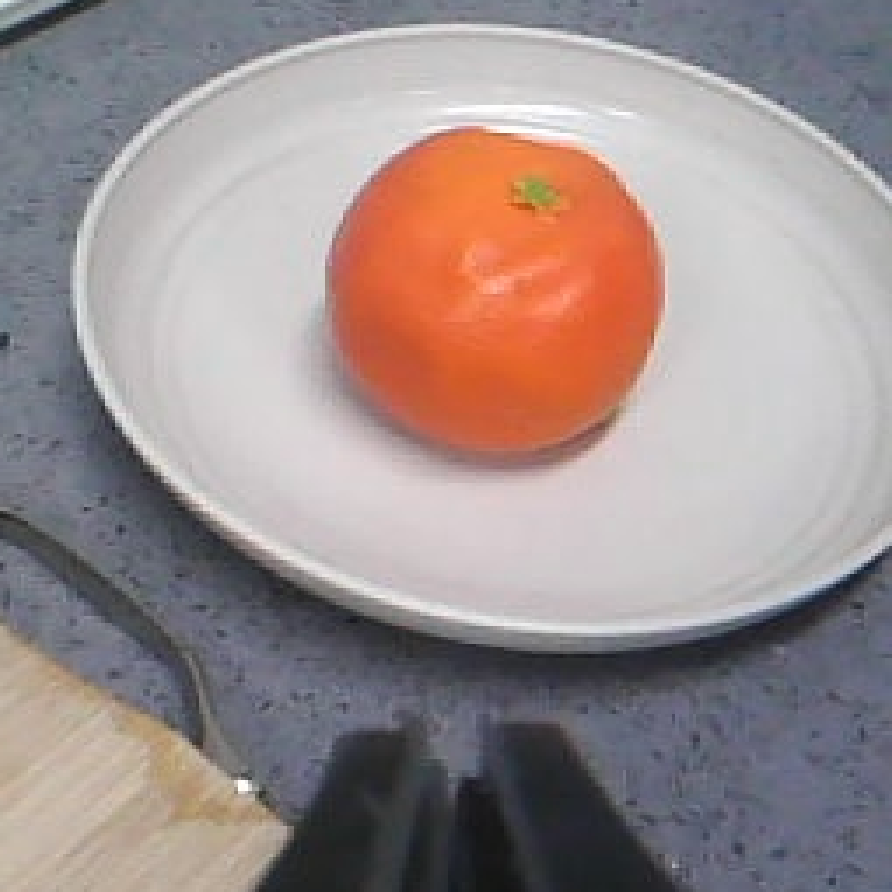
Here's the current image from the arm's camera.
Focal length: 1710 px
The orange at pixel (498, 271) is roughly 7.0 cm across.
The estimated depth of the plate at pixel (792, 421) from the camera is 39.5 cm.
